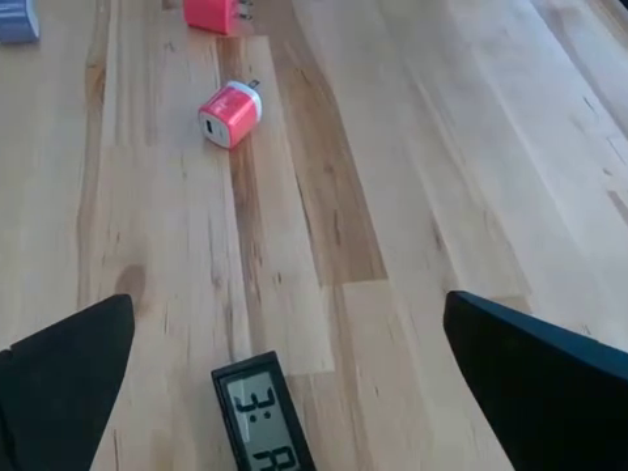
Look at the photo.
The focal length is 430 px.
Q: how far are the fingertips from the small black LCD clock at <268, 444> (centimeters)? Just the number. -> 12.2
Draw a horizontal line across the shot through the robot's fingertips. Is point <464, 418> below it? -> yes
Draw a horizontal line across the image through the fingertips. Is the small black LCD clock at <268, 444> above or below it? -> below
